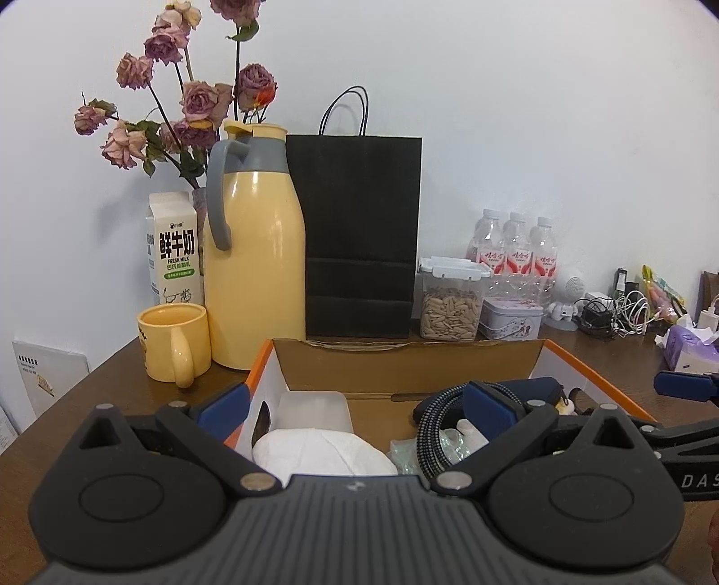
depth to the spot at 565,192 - 61.1 cm.
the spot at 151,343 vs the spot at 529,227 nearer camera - The spot at 151,343.
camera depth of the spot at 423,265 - 52.8 cm.
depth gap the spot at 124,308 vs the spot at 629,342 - 10.9 cm.
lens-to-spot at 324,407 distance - 27.5 cm.
